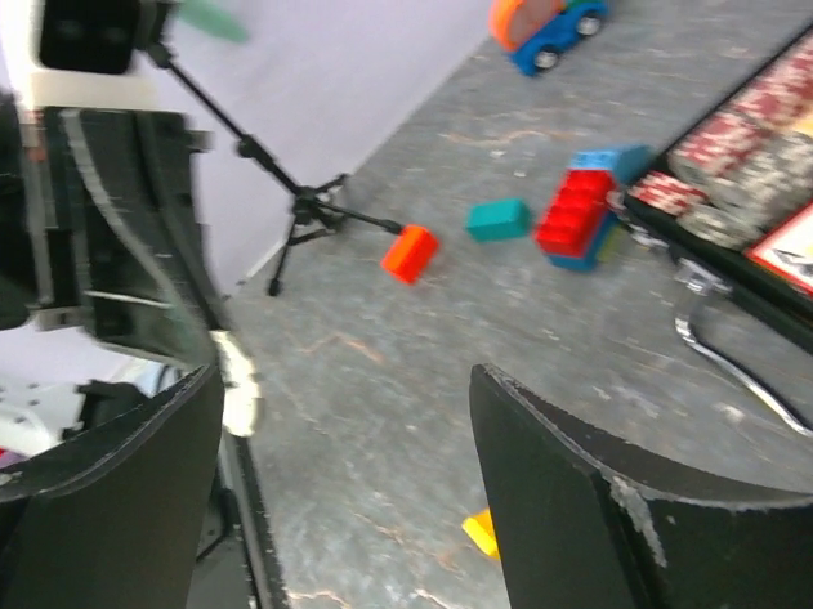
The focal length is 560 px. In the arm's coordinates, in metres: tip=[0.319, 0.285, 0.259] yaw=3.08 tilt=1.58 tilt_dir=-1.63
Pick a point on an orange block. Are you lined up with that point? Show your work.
Orange block: at (412, 250)
Spot straight below the gripper: (622, 575)
Offset right in the picture ≈ -0.098 m
Offset up in the picture ≈ 0.298 m
Picture right, in the arm's axes = (cos(yaw), sin(yaw)) = (cos(3.08), sin(3.08)) = (-0.998, 0.062)
Picture up, in the arm's axes = (-sin(yaw), cos(yaw)) = (-0.062, -0.998)
Move = offset right · picture right + offset up · picture up = -0.098 · (-0.998, 0.062) + 0.298 · (-0.062, -0.998) = (0.079, -0.303) m
Target = tip + move = (0.319, 0.285) + (0.079, -0.303) = (0.398, -0.018) m
Distance to move = √(0.079² + (-0.303)²) = 0.313 m
Lined up (within 0.02 m)? 0.313 ≥ 0.02, so no
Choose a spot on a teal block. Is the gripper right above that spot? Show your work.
Teal block: at (500, 219)
Spot straight below the gripper: (622, 575)
Offset right in the picture ≈ -0.010 m
Offset up in the picture ≈ 0.278 m
Picture right, in the arm's axes = (cos(yaw), sin(yaw)) = (cos(3.08), sin(3.08)) = (-0.998, 0.062)
Picture up, in the arm's axes = (-sin(yaw), cos(yaw)) = (-0.062, -0.998)
Move = offset right · picture right + offset up · picture up = -0.010 · (-0.998, 0.062) + 0.278 · (-0.062, -0.998) = (-0.007, -0.278) m
Target = tip + move = (0.319, 0.285) + (-0.007, -0.278) = (0.312, 0.007) m
Distance to move = √((-0.007)² + (-0.278)²) = 0.278 m
Lined up (within 0.02 m)? 0.278 ≥ 0.02, so no
